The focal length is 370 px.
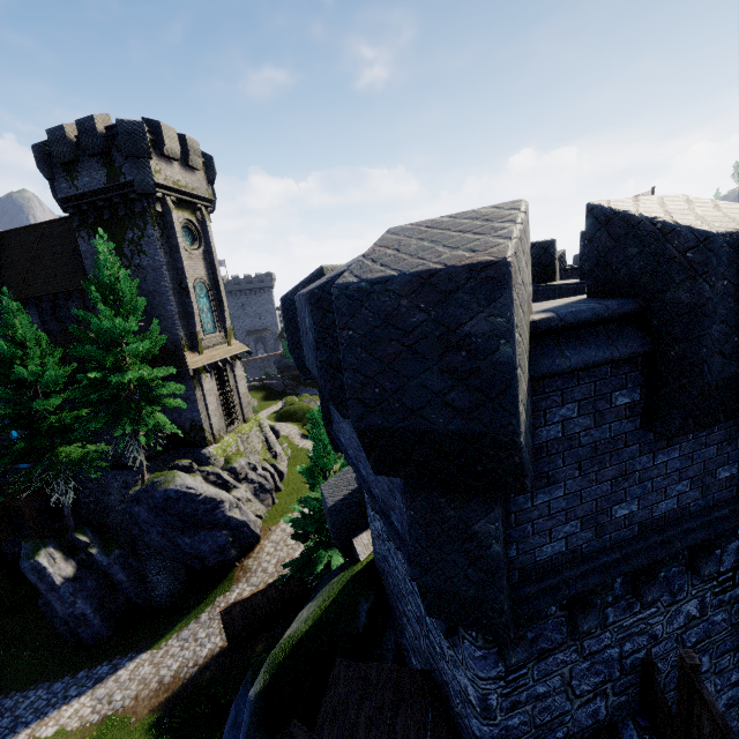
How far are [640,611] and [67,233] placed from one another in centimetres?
3553

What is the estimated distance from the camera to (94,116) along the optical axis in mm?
20500

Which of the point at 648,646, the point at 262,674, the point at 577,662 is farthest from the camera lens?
the point at 262,674

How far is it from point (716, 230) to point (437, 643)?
6026 millimetres

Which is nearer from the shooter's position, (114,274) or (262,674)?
(262,674)

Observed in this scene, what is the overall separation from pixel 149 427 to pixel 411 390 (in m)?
18.8

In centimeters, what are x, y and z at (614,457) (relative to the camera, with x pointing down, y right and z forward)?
(86, 240, 361)

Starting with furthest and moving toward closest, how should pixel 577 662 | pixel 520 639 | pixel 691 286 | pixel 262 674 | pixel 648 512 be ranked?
pixel 262 674 → pixel 577 662 → pixel 520 639 → pixel 648 512 → pixel 691 286

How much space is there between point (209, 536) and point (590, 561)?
2248 centimetres

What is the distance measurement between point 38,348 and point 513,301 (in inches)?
996

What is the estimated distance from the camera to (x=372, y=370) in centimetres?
293

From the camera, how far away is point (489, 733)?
14.7 ft

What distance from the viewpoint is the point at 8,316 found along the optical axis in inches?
713

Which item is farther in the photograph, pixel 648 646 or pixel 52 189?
pixel 52 189

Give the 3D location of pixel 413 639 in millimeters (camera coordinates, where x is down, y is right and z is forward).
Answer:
(4965, 819, 6805)

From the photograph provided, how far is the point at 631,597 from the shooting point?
15.7ft

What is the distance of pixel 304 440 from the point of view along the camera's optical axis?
37875mm

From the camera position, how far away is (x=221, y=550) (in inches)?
859

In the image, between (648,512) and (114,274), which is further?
(114,274)

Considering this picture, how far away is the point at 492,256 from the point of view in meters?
2.37

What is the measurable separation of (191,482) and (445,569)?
2079 cm

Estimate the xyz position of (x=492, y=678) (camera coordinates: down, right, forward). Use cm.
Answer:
(360, 143, 430)

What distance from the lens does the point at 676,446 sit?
12.6 feet
